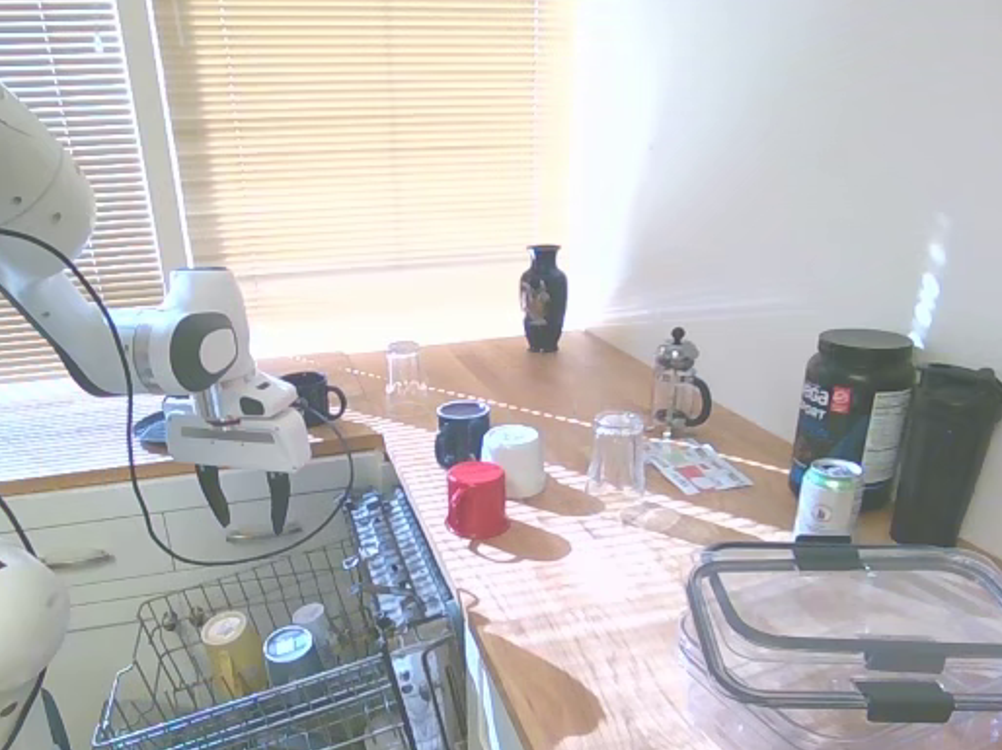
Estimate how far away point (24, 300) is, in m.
0.742
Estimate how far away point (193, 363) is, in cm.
81.6
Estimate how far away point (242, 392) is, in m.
0.919
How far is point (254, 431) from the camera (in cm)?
95.3
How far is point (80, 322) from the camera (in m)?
0.822
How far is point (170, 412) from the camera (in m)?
0.989
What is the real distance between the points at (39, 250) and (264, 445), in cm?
37.4
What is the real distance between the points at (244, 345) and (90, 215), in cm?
29.1
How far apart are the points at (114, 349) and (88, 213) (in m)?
0.200
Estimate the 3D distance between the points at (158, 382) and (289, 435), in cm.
17.0
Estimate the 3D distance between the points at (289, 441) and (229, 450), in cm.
9.8
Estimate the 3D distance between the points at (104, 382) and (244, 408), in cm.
15.9
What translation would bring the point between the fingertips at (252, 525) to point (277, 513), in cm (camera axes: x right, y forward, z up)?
4.2, -4.1, 1.9
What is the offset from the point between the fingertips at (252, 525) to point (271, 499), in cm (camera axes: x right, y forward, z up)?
3.5, -4.7, 3.7
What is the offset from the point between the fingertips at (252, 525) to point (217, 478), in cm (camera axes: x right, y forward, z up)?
-4.4, -1.5, 6.4
